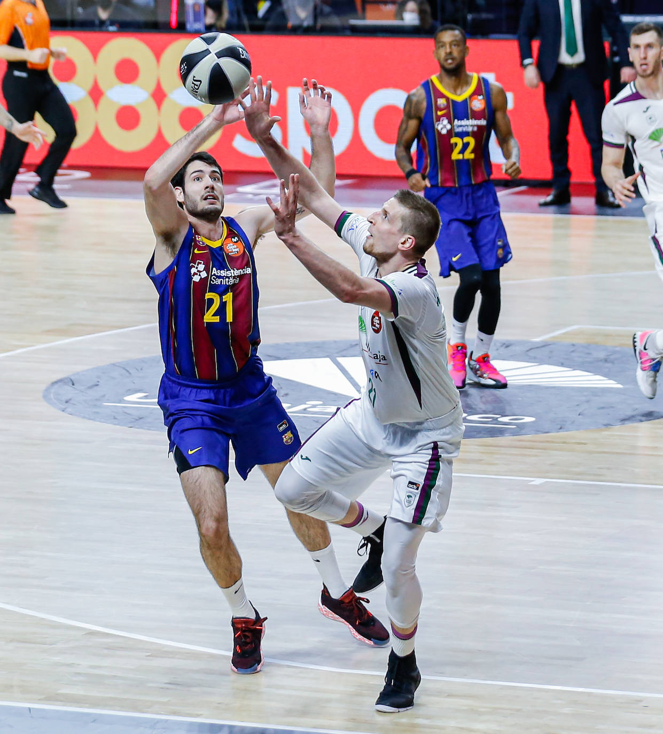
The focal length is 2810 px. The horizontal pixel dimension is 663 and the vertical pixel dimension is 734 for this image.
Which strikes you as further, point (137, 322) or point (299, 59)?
point (299, 59)

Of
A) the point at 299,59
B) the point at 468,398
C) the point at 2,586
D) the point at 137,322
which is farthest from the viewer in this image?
the point at 299,59

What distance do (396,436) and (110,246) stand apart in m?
19.3

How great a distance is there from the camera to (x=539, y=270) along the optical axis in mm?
25953

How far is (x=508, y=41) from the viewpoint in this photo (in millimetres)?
35375

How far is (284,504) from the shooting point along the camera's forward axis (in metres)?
10.1

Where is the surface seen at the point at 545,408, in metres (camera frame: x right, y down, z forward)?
(1.29, 0.25, 16.95)

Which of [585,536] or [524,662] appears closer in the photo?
[524,662]

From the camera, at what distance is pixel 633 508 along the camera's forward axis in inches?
518

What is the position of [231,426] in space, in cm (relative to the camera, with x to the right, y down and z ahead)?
(-37, 22, 1037)

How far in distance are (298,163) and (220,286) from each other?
57 cm

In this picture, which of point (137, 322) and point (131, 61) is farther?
point (131, 61)

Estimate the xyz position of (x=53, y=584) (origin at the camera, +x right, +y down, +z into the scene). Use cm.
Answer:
(-111, 87, 1123)

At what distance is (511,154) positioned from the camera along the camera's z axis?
1850 centimetres

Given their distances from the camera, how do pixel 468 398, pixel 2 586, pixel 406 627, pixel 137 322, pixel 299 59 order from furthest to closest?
pixel 299 59
pixel 137 322
pixel 468 398
pixel 2 586
pixel 406 627

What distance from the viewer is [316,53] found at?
37469 millimetres

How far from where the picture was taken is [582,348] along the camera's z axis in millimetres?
19922

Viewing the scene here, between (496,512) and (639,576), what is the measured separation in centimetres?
181

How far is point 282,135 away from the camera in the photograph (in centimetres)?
3784

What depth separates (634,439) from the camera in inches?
614

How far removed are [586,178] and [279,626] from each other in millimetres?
26753

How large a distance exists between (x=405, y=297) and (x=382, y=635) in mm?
1591

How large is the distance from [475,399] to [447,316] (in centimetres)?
483
